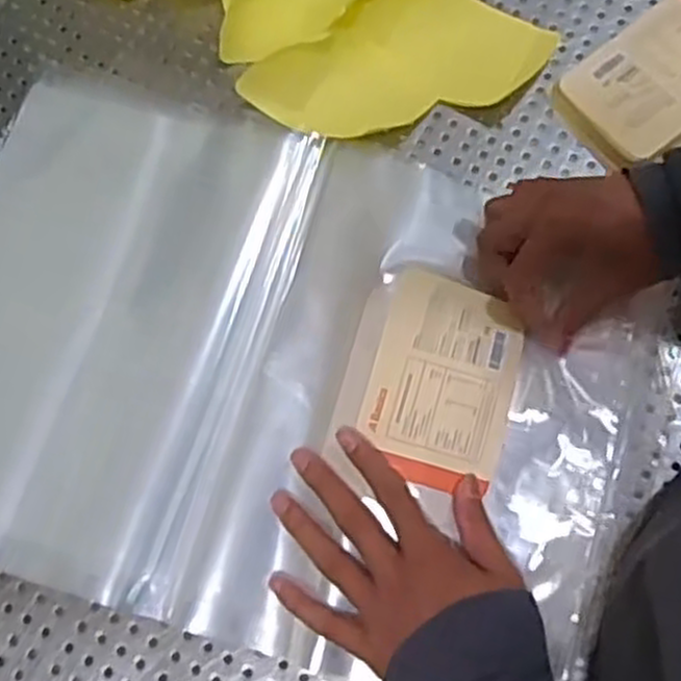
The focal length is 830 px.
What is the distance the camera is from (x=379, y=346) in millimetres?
501

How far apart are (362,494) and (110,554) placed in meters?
0.152

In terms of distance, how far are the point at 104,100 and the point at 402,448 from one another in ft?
1.072

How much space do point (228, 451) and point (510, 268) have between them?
206 millimetres

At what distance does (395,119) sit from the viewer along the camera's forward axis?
58.8 centimetres

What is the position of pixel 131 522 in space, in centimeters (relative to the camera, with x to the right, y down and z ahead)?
(-12.4, 10.7, 50.1)

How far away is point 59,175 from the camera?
58.0cm

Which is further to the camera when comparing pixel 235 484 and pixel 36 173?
pixel 36 173

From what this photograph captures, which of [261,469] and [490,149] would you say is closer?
[261,469]

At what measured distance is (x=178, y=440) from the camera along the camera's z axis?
1.685 feet

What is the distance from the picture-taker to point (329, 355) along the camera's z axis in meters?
0.509

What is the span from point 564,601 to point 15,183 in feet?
1.465

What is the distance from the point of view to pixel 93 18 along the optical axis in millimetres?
612

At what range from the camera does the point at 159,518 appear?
1.642 feet

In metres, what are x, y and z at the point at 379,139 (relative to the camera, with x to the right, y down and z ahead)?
(0.027, -0.139, 0.565)

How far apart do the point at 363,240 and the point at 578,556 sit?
0.229 m

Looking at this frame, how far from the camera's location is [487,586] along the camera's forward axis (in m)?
0.463

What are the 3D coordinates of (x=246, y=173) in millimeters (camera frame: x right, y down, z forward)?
(-65, -117, 573)

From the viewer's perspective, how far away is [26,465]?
0.522m

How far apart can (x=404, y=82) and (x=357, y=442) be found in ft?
0.870
